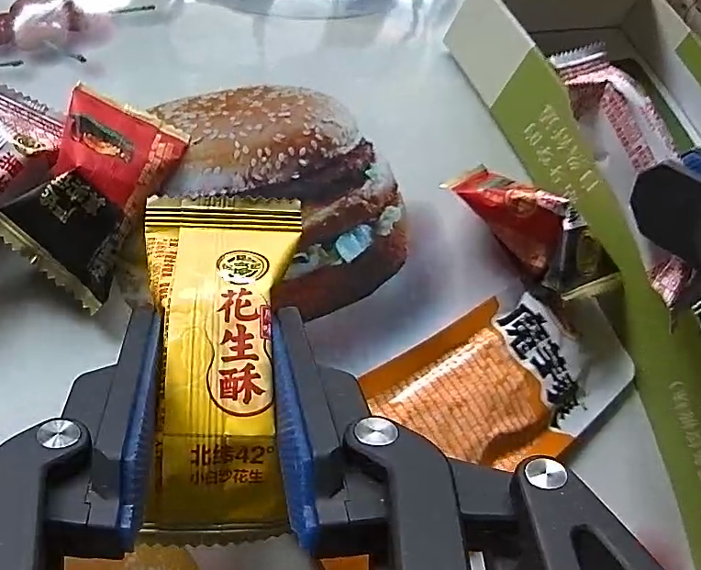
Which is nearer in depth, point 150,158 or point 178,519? Point 178,519.
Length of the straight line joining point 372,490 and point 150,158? ~4.3 inches.
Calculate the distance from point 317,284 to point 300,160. ~1.7 inches.
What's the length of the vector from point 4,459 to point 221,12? ~7.1 inches.
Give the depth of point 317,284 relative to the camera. ~6.3 inches.
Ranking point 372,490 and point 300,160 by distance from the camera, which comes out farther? Point 300,160.
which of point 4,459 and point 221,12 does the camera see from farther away Point 221,12.
